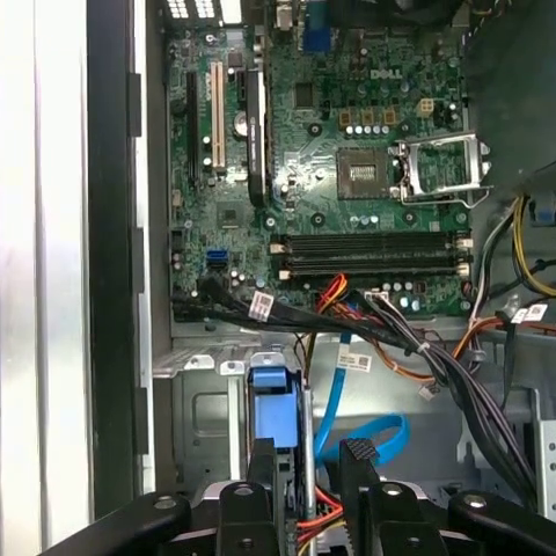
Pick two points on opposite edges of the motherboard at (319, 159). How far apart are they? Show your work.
Actual size ≈ 20.0 cm
Edge pixels: (319, 51), (319, 290)
Size in the image = 290 − 51 = 239 px
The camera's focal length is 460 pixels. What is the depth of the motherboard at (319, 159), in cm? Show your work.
Distance from the camera = focal length × actual size ÷ size in the image = 460 × 20.0 ÷ 239 = 38.5 cm
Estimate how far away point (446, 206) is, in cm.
37.2
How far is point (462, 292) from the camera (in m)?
0.372
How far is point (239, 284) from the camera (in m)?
0.369
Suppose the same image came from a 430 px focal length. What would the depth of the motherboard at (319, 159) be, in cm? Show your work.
Distance from the camera = focal length × actual size ÷ size in the image = 430 × 20.0 ÷ 239 = 36.0 cm
